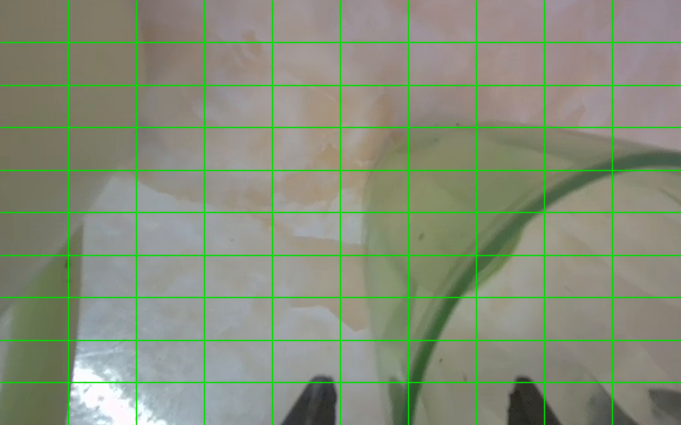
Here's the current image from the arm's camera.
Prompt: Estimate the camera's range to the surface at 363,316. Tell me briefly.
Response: Looks like 17.1 cm.

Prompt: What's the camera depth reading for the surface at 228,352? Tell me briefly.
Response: About 16.8 cm.

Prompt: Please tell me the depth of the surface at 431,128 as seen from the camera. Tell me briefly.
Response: The surface at 431,128 sits about 14.9 cm away.

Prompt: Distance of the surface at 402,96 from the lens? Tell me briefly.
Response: The surface at 402,96 sits about 14.6 cm away.

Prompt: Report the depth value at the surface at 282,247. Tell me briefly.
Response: I'd estimate 15.8 cm.

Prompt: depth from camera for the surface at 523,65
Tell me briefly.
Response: I'd say 14.8 cm.

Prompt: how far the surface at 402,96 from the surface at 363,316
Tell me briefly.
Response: Close to 7.7 cm.

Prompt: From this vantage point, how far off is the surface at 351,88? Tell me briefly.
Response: Around 14.3 cm.

